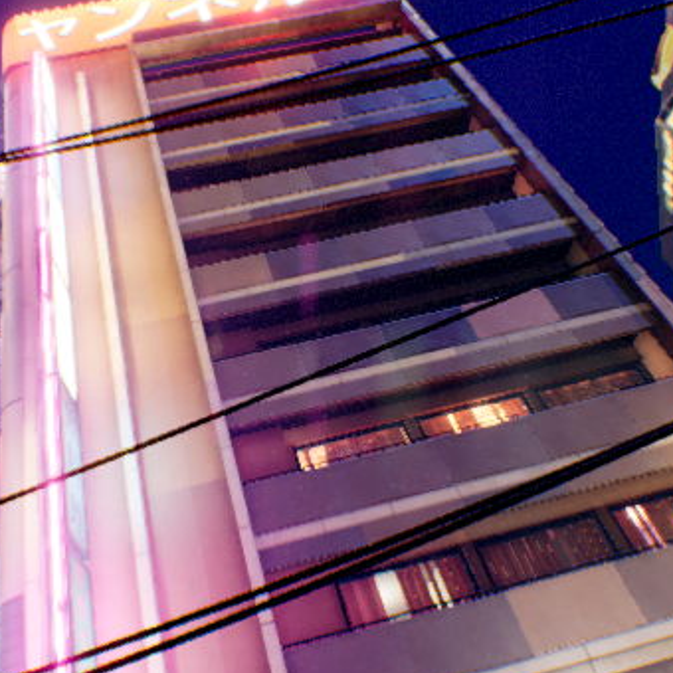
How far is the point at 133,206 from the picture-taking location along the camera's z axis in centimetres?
1780

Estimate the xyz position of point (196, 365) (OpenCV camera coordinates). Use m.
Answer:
(-3.28, 0.65, 14.35)

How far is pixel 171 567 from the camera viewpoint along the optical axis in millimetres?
11416

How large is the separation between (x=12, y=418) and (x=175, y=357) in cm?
386

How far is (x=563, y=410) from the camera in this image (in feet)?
45.2

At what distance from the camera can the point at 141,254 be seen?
1658cm

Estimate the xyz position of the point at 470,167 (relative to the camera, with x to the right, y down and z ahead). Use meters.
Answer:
(3.68, -4.84, 18.89)

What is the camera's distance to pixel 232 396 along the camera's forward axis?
44.7 ft

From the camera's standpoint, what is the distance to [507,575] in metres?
13.2

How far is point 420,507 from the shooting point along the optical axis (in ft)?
40.2

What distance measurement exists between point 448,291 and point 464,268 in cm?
74

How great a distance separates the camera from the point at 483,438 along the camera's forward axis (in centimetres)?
1327

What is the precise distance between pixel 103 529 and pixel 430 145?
1419 centimetres

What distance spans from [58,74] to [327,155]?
1063 centimetres

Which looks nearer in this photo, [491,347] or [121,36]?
[491,347]

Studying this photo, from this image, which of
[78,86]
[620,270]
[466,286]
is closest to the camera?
[620,270]

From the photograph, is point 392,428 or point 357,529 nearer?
point 357,529

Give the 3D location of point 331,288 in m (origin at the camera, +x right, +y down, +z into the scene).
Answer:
(-0.21, -1.21, 15.77)

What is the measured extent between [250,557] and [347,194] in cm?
1058

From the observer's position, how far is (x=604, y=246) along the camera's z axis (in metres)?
16.7

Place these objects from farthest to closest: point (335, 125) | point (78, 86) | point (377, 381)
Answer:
point (78, 86) → point (335, 125) → point (377, 381)

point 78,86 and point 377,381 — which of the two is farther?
point 78,86

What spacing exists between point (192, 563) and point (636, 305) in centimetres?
1151
